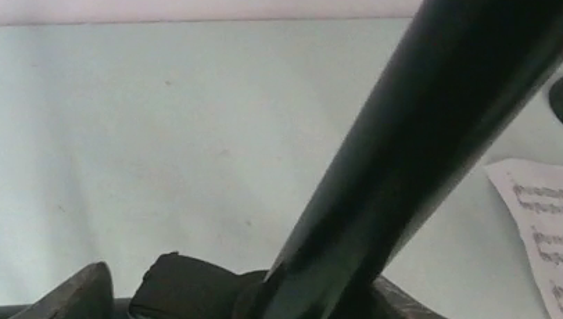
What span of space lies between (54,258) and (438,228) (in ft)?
1.06

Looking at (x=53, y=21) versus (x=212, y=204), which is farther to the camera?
(x=53, y=21)

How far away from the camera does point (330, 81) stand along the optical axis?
24.47 inches

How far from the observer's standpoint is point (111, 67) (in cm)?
54.3

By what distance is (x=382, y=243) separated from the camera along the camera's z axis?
0.313 feet

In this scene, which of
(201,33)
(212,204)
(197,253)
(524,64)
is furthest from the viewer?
(201,33)

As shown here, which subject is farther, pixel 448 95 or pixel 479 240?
pixel 479 240

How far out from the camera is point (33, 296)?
1.254 feet

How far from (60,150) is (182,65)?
0.16 meters

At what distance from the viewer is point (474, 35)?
0.229ft

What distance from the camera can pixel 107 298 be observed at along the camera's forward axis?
0.14 m

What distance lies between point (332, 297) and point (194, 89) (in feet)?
1.53

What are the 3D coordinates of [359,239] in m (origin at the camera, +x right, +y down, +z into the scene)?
(0.012, 0.013, 0.095)

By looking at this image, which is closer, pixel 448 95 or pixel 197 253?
pixel 448 95

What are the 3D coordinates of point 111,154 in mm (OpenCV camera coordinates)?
(-140, -4, 478)

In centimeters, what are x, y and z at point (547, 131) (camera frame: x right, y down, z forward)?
(28.6, -2.9, 67.7)

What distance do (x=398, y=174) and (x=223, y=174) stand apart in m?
0.42

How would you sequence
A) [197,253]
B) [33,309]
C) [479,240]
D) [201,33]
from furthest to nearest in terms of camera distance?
[201,33] → [479,240] → [197,253] → [33,309]

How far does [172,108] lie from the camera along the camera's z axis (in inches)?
20.95

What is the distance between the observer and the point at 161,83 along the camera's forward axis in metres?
0.55

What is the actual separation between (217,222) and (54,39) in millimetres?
240

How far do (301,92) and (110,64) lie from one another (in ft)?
0.61

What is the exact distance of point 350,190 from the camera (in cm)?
9.1
